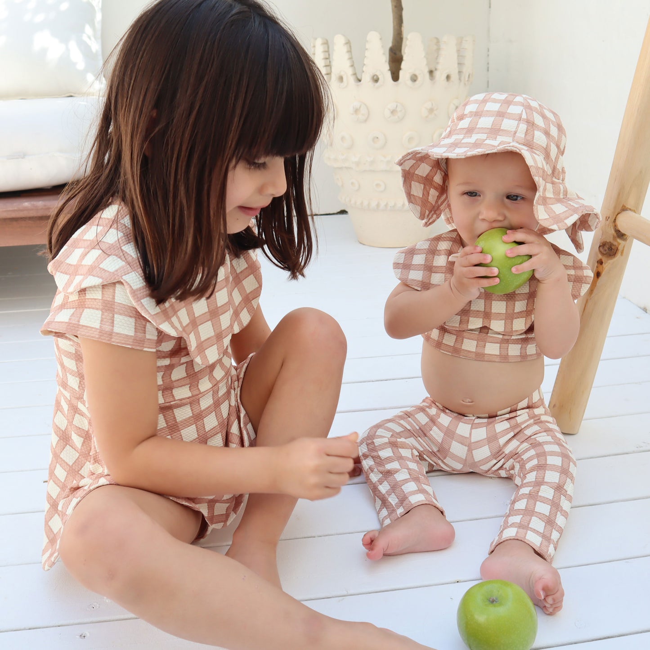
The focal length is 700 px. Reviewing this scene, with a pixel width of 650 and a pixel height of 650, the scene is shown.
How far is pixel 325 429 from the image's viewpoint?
2.87ft

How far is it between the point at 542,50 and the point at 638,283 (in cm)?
80

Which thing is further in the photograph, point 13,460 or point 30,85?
point 30,85

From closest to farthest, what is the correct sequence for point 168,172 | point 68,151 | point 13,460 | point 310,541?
point 168,172 → point 310,541 → point 13,460 → point 68,151

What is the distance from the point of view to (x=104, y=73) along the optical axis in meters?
0.92

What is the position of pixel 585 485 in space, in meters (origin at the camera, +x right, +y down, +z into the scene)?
(0.36, 0.22, 0.96)

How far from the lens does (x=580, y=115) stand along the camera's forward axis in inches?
70.4

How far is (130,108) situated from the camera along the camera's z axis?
2.25ft

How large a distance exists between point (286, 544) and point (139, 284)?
38 cm

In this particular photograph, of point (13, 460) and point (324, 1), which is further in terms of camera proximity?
point (324, 1)

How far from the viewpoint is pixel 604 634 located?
2.32 feet

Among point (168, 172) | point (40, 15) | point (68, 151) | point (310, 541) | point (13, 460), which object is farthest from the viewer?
point (40, 15)

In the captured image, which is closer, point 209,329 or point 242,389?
point 209,329

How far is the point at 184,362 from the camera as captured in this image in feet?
2.62

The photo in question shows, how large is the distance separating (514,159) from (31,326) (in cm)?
121

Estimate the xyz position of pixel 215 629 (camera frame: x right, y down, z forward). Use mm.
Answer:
(-100, 278, 638)

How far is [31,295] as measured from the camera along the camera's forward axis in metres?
1.86

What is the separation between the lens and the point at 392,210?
208 centimetres

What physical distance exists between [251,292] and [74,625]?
43 centimetres

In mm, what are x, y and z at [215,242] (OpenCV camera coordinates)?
(-111, -84, 713)

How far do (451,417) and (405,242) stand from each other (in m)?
1.22

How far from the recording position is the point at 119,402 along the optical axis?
2.29ft

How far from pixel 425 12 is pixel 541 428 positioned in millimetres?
1823
